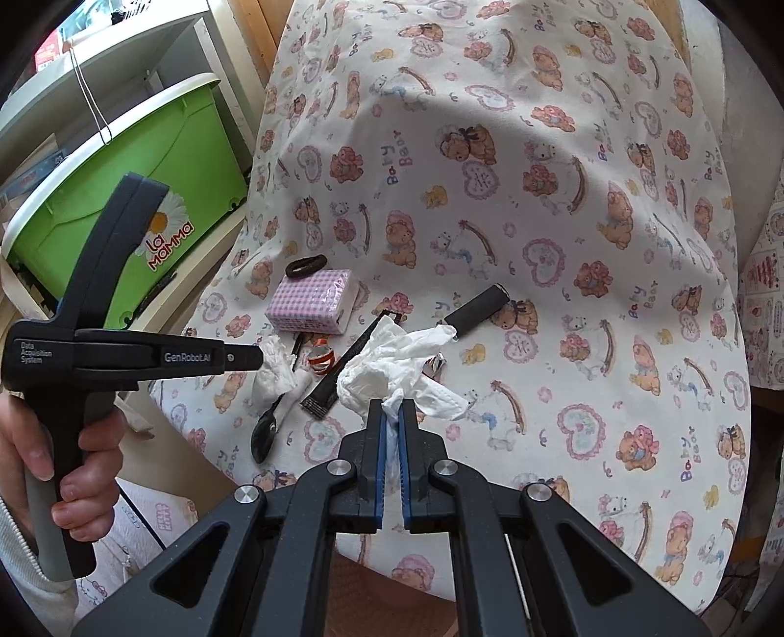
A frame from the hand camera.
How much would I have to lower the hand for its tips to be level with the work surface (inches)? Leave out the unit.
2.3
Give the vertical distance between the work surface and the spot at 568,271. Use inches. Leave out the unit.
1.1
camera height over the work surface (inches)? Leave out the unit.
7.0
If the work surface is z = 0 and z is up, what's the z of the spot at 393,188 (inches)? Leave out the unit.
3.4
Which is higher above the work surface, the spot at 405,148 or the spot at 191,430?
spot at 405,148
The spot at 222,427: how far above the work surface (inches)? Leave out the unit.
0.0
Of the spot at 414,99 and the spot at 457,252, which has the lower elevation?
spot at 457,252
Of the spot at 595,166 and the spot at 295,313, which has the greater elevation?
spot at 595,166
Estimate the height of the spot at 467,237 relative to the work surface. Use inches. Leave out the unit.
1.9
